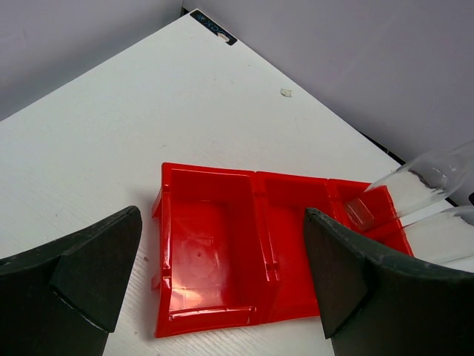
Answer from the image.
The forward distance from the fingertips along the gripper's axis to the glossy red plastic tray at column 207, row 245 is 9.7 cm.
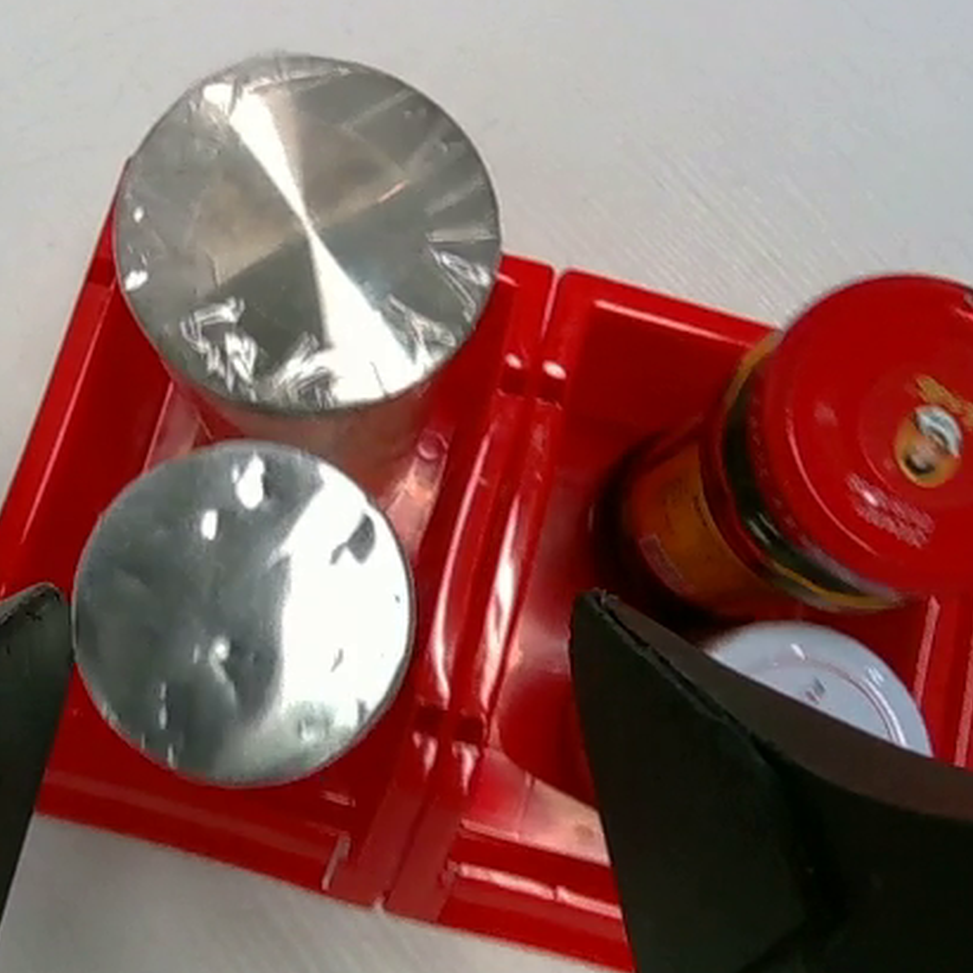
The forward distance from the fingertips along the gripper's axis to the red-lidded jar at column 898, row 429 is 4.2 cm.
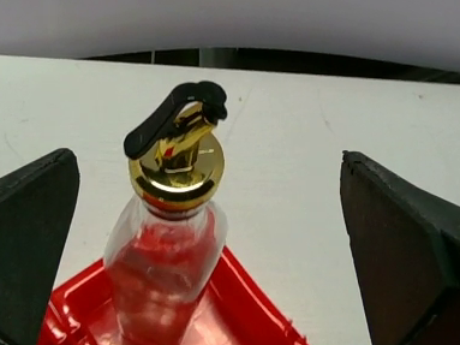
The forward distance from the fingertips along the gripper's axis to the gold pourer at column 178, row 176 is 0.5 cm.
